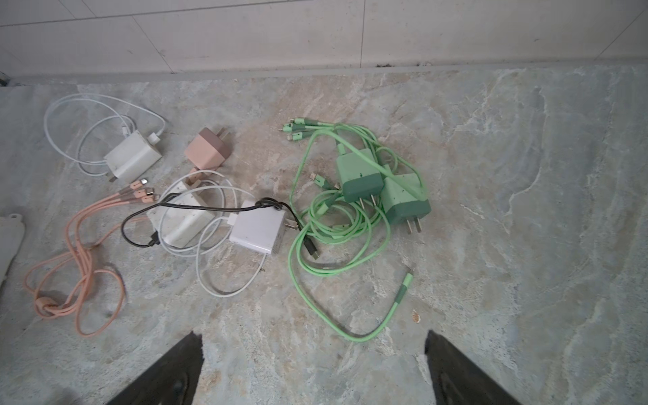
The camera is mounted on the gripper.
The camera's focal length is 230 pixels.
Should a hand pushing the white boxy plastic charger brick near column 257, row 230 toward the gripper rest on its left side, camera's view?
yes
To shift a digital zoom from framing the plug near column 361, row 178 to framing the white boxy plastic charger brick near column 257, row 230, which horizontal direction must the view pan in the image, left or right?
left
